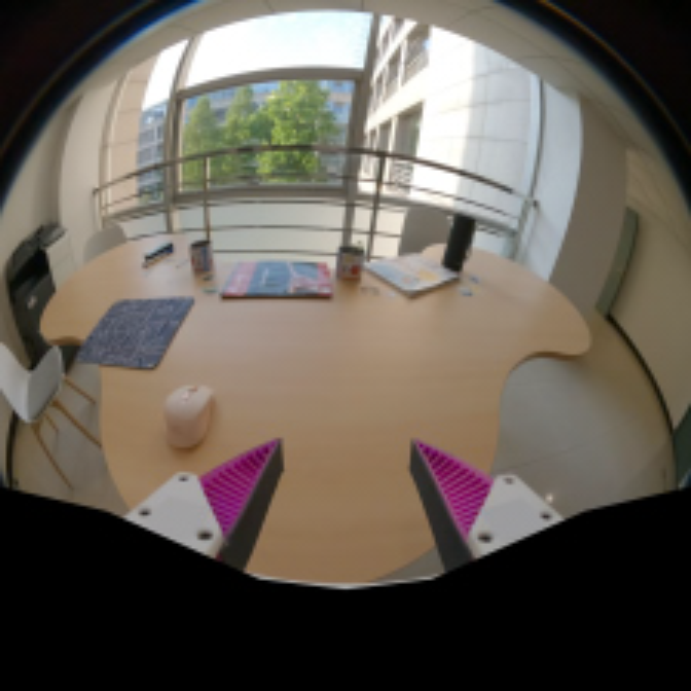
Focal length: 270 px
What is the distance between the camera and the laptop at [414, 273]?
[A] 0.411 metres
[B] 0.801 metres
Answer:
[B] 0.801 metres
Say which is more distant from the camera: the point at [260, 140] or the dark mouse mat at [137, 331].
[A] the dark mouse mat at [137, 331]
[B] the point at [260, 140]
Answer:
[B] the point at [260, 140]
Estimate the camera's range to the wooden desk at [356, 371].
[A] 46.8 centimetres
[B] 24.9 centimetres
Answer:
[A] 46.8 centimetres
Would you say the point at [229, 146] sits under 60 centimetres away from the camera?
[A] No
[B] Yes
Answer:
[A] No
